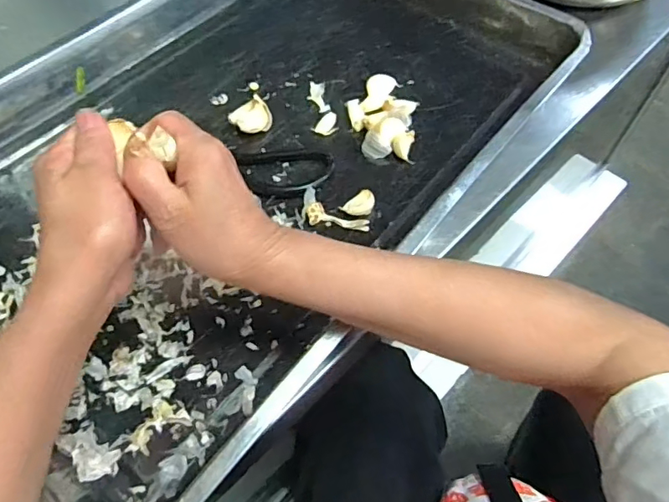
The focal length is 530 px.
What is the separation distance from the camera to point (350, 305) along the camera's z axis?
310 mm

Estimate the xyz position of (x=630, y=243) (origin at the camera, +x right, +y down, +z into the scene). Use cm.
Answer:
(73.5, -2.1, 130.1)

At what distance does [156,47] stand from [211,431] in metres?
0.400

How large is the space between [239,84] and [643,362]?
423 millimetres

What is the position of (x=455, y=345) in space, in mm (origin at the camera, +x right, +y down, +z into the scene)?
(73, 56, 316)

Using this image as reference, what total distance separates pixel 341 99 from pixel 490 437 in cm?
83.1

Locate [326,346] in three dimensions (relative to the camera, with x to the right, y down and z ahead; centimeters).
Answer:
(-0.5, 6.2, 34.6)

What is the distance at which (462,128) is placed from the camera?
49.1 cm

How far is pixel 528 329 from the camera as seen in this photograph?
0.302 meters

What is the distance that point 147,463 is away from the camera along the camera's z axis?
344mm

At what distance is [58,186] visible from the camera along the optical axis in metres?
0.280

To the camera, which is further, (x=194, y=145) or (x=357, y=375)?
(x=357, y=375)

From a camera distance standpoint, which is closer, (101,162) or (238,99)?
(101,162)

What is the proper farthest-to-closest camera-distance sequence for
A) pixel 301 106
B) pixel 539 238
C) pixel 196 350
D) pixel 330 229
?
pixel 539 238 > pixel 301 106 > pixel 330 229 > pixel 196 350

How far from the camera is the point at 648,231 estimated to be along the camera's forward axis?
132.3 centimetres

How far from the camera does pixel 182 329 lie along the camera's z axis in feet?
1.297

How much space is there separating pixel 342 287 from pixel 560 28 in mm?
371

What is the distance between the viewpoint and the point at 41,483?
0.939 feet

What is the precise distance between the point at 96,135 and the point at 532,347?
281 mm

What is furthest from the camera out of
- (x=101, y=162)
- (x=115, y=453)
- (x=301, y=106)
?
(x=301, y=106)

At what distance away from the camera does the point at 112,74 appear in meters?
0.517

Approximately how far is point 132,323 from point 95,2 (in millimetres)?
531
